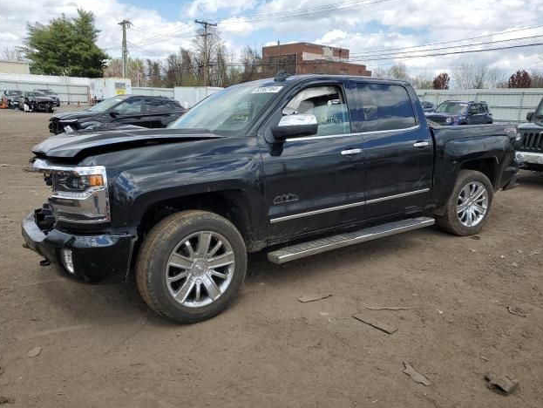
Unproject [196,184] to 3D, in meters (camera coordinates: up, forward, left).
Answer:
(0.15, 3.45, 0.56)

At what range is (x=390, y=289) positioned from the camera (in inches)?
166

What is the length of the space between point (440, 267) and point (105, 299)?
130 inches

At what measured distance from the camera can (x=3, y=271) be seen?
178 inches

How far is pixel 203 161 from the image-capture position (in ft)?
11.5

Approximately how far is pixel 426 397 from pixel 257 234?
1.82 meters

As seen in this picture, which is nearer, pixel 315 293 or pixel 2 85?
pixel 315 293

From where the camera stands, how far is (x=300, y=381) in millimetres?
2837

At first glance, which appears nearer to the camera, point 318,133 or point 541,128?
point 318,133

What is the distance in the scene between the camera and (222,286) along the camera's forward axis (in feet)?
12.0

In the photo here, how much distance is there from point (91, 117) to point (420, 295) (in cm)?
1063

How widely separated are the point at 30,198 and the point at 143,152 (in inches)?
203

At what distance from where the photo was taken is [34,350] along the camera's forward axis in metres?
3.19

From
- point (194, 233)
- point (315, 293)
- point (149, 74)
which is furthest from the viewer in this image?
point (149, 74)

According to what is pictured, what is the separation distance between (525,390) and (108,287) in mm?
3386

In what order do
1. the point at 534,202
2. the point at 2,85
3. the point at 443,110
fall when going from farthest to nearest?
the point at 2,85 → the point at 443,110 → the point at 534,202

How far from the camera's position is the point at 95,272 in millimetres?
3209

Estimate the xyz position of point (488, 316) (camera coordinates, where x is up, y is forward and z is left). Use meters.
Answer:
(-0.90, 3.66, -1.74)

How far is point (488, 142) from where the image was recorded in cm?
566

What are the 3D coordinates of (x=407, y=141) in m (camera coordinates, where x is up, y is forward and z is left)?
(0.65, 4.78, -1.42)

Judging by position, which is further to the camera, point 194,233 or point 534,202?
point 534,202

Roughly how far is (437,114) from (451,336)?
673 inches

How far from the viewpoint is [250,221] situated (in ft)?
12.6
